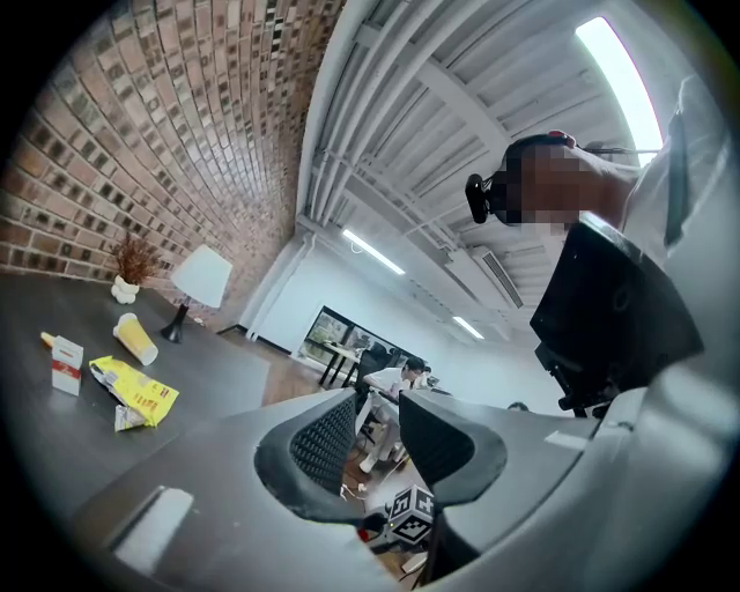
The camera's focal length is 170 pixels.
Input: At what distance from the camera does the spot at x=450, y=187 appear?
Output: Its depth is about 1691 mm.
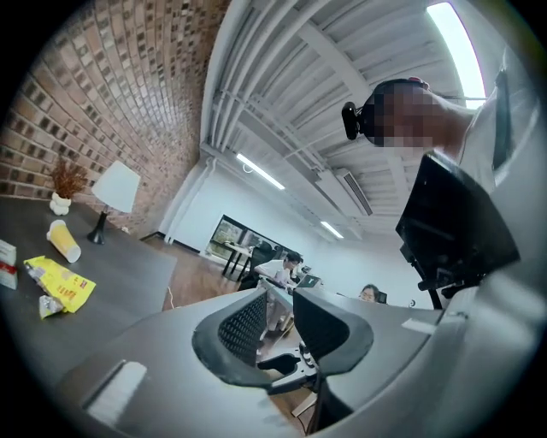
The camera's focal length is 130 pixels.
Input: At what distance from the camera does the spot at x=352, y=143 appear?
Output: Its depth is about 1624 mm.
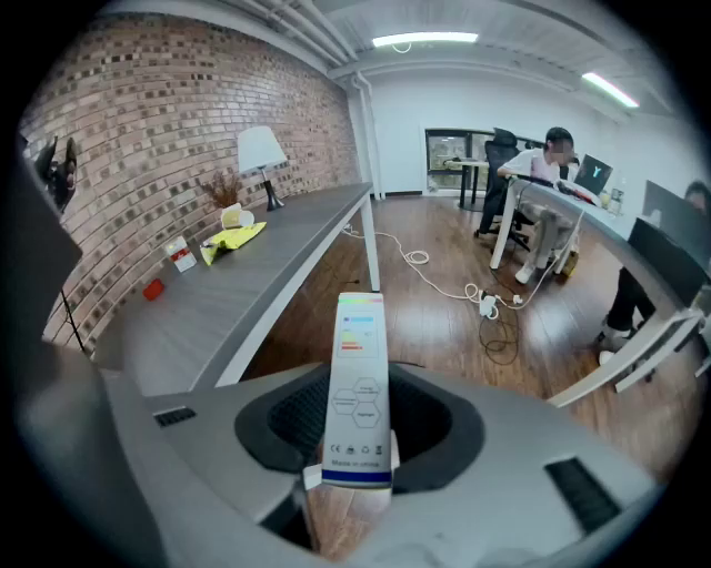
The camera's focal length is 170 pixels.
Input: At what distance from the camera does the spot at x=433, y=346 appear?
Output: Its depth is about 842 mm.
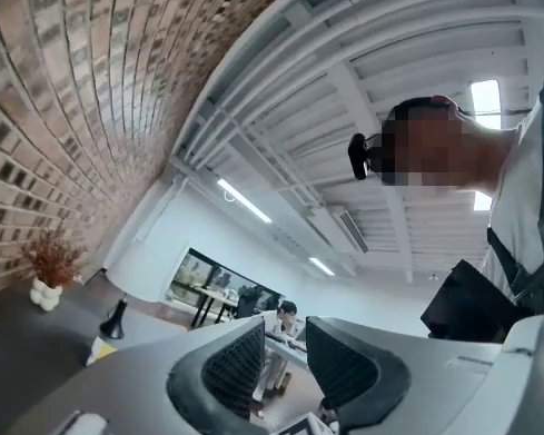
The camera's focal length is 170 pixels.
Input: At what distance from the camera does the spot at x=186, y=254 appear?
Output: Its depth is about 3489 mm.
